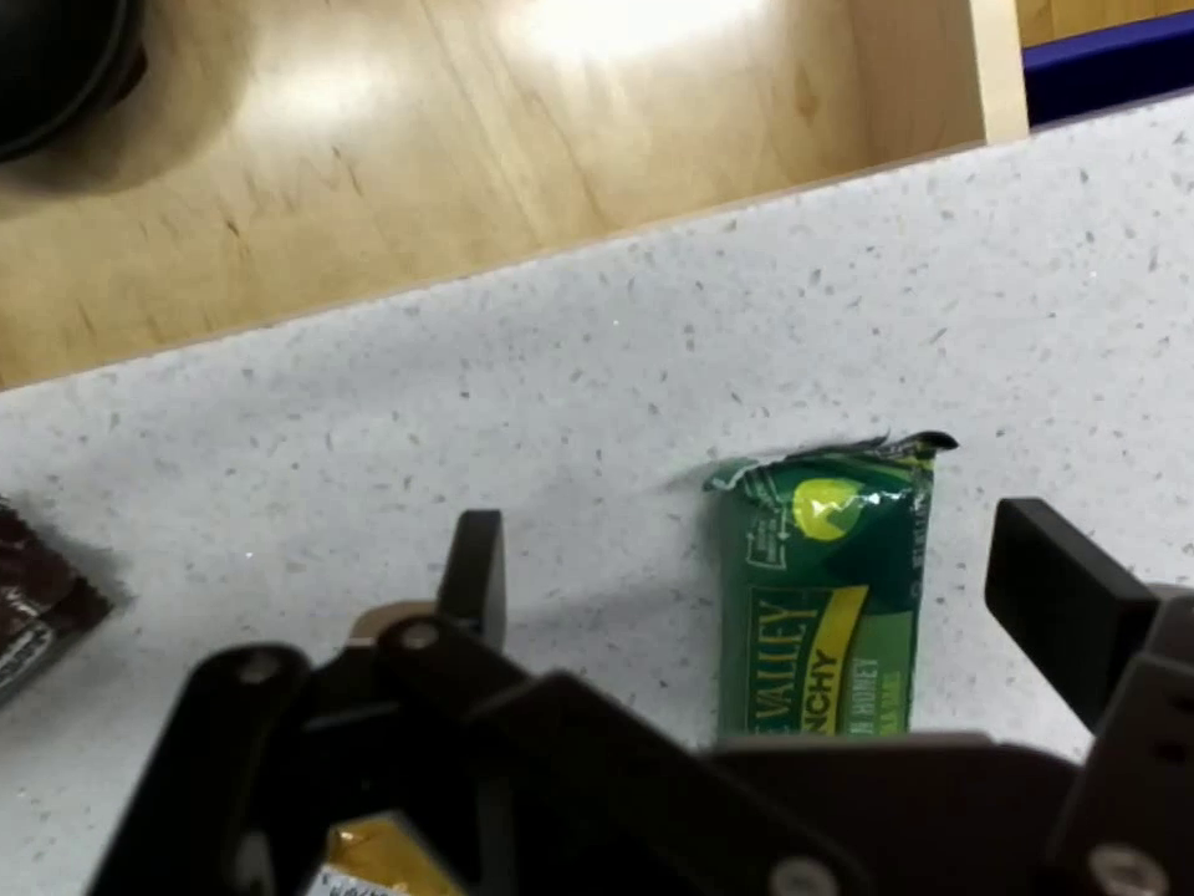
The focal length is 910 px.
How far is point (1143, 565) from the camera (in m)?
0.218
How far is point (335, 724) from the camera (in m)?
0.104
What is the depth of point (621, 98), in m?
0.332
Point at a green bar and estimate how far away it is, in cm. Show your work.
Pixel: (823, 596)
Endpoints: (718, 592), (923, 582)
Span in the image = sqrt((923 - 718)^2 + (592 - 582)^2) = 205 px
Physical span ≈ 4.3 cm
Depth = focal length * physical span / span in the image = 910 * 4.3 / 205 = 19.1 cm
